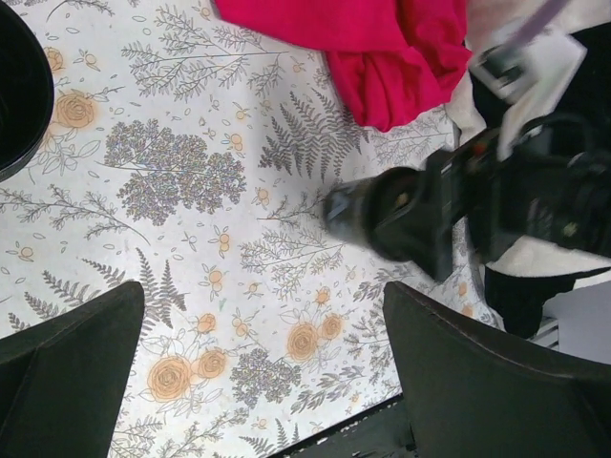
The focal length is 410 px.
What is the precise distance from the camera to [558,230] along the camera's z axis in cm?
25.7

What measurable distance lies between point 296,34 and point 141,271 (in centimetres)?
27.8

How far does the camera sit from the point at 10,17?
0.17 metres

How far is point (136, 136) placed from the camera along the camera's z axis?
1.102 feet

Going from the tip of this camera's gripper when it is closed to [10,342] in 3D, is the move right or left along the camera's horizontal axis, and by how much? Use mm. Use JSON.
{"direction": "left", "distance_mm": 50}

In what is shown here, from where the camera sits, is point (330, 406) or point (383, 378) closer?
point (330, 406)

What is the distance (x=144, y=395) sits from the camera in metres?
0.34

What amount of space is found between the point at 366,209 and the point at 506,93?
0.15 metres

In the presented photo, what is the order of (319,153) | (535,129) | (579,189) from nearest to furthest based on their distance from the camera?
(579,189) → (535,129) → (319,153)

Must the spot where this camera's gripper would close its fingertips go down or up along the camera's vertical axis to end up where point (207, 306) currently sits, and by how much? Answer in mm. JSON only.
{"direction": "down", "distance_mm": 52}

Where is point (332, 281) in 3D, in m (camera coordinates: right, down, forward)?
(0.030, 0.060, 0.467)

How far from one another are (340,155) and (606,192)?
10.70 inches

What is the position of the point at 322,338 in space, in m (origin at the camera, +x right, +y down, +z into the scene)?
(0.018, 0.122, 0.459)

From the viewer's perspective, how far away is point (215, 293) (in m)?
0.38

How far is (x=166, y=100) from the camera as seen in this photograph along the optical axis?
35.1 centimetres

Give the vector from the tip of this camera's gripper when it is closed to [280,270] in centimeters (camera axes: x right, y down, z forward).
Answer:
(-1.2, 2.3, 27.7)

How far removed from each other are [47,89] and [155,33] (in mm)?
194

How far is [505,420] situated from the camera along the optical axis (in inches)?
3.00

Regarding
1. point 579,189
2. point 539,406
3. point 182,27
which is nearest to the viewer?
point 539,406

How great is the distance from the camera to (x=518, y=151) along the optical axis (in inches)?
10.72

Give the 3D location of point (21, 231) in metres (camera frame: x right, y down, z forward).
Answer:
(-0.211, 0.002, 0.286)

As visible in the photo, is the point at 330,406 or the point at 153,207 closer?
the point at 153,207

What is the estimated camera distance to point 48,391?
3.13 inches

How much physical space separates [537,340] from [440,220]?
0.61 m

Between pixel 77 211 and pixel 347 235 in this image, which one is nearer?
pixel 77 211

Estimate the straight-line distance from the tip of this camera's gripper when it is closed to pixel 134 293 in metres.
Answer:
0.04

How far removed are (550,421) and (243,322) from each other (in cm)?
35.5
